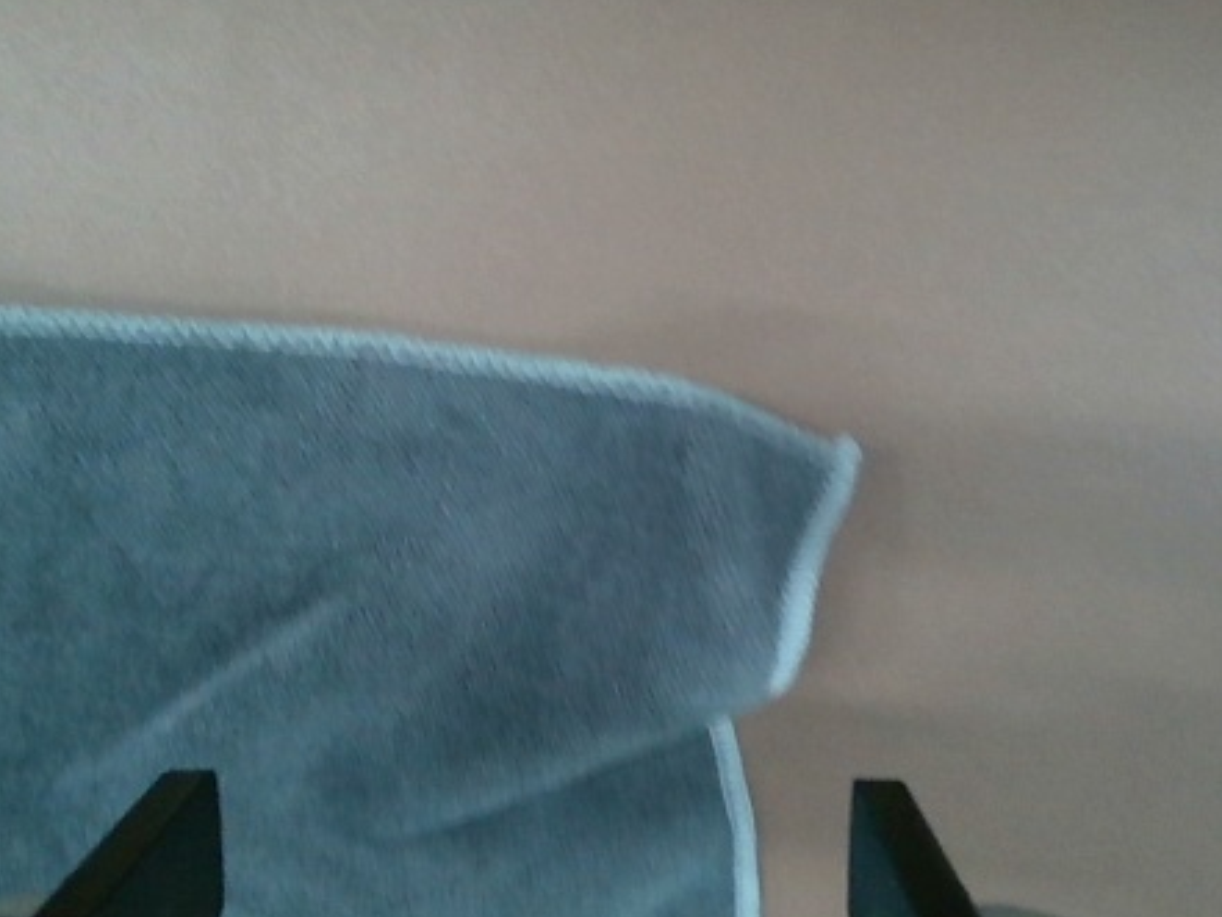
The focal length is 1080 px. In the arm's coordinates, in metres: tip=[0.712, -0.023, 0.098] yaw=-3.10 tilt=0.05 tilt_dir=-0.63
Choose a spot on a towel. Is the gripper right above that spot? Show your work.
Towel: pixel (458, 599)
Where the gripper would land: (582, 638)
Error right in the picture ≈ -0.030 m
Error up in the picture ≈ 0.005 m
Picture right, in the arm's axes = (cos(yaw), sin(yaw)) = (cos(-3.10), sin(-3.10)) = (-0.999, -0.042)
Picture up, in the arm's axes = (-sin(yaw), cos(yaw)) = (0.042, -0.999)
Move = error right * picture right + error up * picture up = -0.030 * (-0.999, -0.042) + 0.005 * (0.042, -0.999) = (0.030, -0.004) m
Goal = tip + move = (0.712, -0.023) + (0.030, -0.004) = (0.742, -0.027) m
Length of the move = sqrt(0.030^2 + (-0.004)^2) = 0.030 m
Lined up (within 0.02 m)? 0.030 >= 0.02, so no
